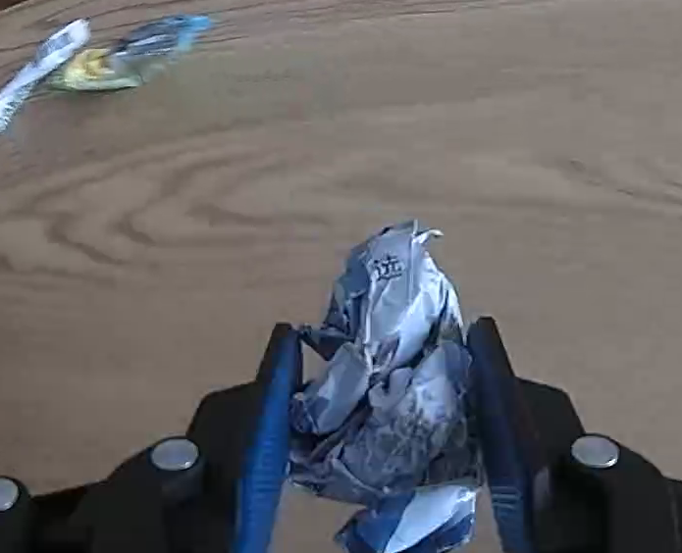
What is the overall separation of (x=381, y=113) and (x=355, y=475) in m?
0.174

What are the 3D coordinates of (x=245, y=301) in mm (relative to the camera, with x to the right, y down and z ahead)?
(-35, 9, 218)

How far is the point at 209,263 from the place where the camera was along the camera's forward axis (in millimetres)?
229

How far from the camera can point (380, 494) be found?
10.4cm

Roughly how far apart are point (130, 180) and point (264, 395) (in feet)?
0.625

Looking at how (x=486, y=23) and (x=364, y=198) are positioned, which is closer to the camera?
(x=364, y=198)

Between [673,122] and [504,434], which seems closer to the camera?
[504,434]

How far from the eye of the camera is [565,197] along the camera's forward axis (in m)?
0.208

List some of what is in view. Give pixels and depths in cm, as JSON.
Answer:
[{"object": "crumpled wrapper", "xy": [393, 377], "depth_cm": 10.8}]

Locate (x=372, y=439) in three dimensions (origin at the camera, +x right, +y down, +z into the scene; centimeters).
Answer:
(0.5, 2.9, 10.4)

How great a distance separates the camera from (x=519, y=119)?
0.228 m

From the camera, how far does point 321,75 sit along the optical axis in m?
0.261

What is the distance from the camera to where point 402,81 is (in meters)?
0.249

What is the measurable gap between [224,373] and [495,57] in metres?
0.173

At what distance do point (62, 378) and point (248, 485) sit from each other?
171 millimetres

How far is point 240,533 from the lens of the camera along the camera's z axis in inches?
2.86

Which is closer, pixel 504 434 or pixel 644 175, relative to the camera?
pixel 504 434

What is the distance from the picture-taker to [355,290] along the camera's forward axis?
0.393ft
